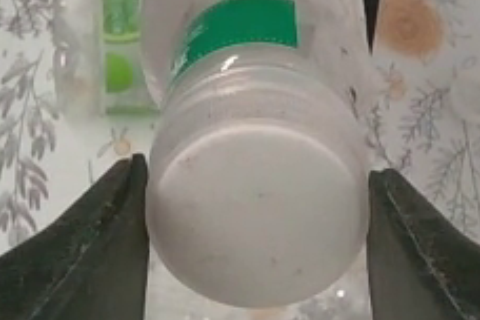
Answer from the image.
If the white cap @ (255, 198) drifted to the right in the image and the bottle @ (95, 22) didn't move, would the two get closer horizontally?
no

If depth keying removed only the more distant of the bottle @ (95, 22) and the white cap @ (255, 198), would the white cap @ (255, 198) stay in the picture?
yes

If an editor dragged the two together until they overlapped, respecting occlusion by depth, which of the white cap @ (255, 198) or the bottle @ (95, 22) would stay fully visible?
the white cap

If the picture were rotated 270 degrees clockwise, would the white cap @ (255, 198) appear above or below the bottle @ (95, 22)?
above

Reading the photo as a north-up map, which of the white cap @ (255, 198) or the bottle @ (95, 22) would you reach first when walking in from its southern edge?
the white cap

